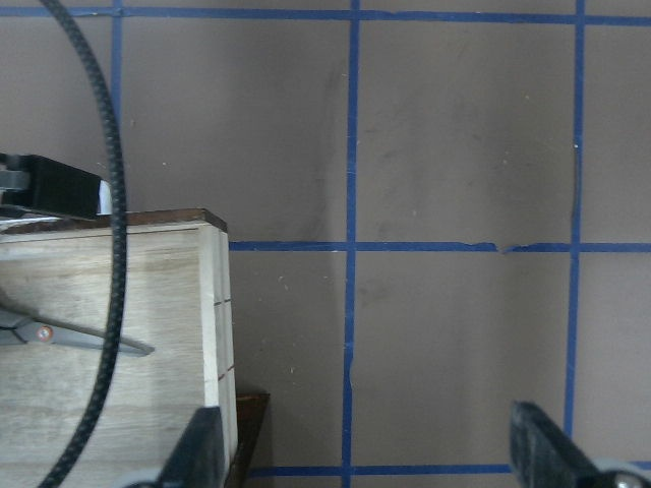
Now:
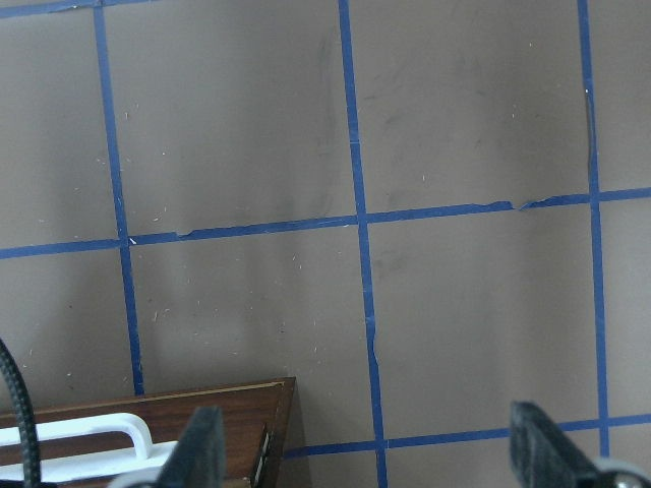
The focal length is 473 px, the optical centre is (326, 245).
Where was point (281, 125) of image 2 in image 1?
[281, 148]
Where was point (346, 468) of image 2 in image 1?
out of view
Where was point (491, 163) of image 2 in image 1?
[480, 205]
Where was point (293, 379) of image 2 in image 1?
[267, 396]
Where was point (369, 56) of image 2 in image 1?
[373, 91]
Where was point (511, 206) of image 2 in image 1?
[495, 248]
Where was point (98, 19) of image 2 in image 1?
[116, 28]
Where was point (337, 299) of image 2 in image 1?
[318, 322]
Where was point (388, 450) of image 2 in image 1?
[353, 477]
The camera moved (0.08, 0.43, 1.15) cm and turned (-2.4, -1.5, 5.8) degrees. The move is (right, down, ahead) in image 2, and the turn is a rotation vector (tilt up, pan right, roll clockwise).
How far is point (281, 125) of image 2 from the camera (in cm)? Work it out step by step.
In image 1: (281, 148)
Lens distortion: small
Corrected for the turn = (281, 148) rotated by (2.4, 1.5, -5.8) degrees = (282, 132)
Shift in y = 132 − 125 = 7 px, too small to triangulate
Depth ≈ 47.4 cm
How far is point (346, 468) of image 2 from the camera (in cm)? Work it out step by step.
In image 1: out of view, so can't triangulate
Depth ≈ 50.3 cm
